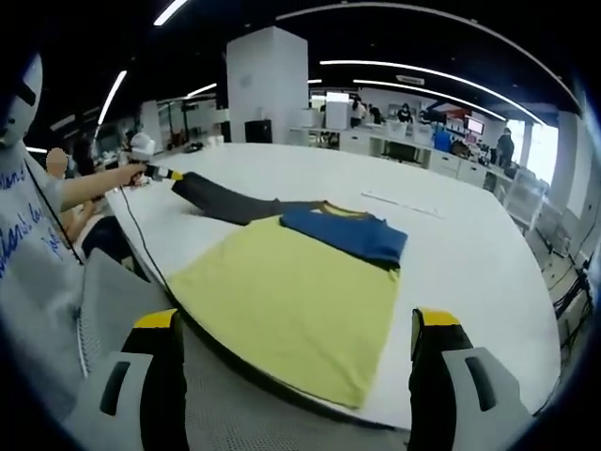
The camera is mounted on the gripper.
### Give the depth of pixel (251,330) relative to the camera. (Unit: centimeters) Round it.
24 cm

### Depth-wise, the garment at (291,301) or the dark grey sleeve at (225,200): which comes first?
the garment

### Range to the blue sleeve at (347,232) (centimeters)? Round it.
43 cm

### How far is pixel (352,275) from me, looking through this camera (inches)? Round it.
13 in

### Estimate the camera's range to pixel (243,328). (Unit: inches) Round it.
10 in

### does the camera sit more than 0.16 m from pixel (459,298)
yes

